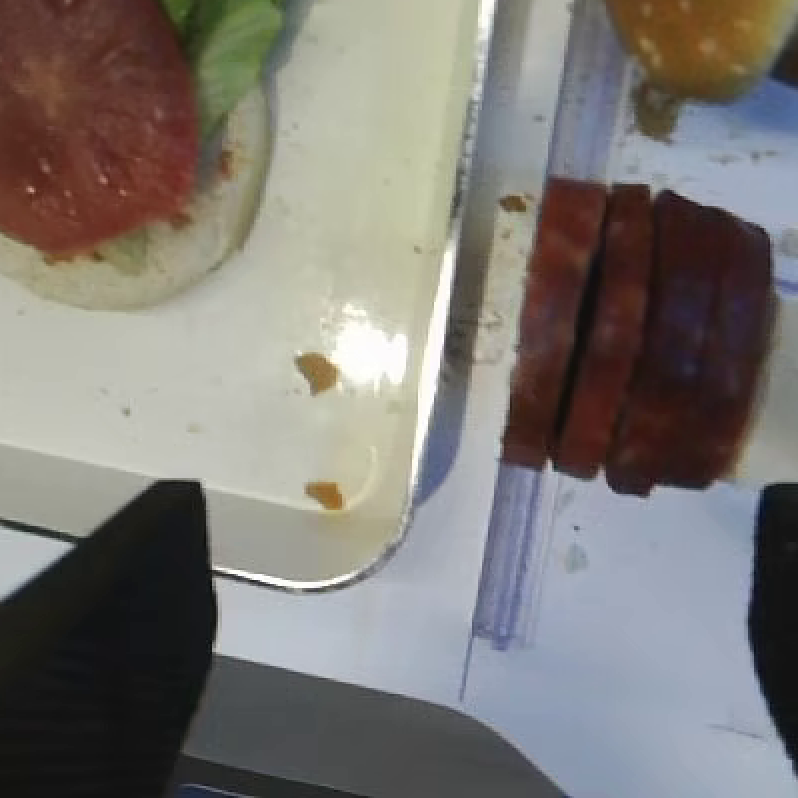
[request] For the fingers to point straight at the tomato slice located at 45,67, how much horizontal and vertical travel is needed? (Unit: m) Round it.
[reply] left 0.09 and up 0.04
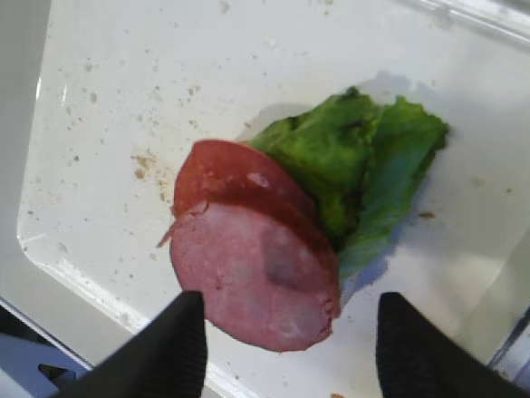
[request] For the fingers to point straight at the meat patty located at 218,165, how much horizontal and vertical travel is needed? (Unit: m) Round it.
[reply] left 0.03 and up 0.03
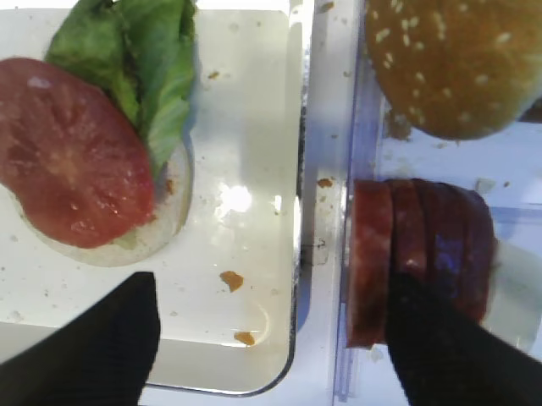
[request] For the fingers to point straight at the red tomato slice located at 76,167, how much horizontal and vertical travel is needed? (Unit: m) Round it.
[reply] left 0.08 and up 0.02
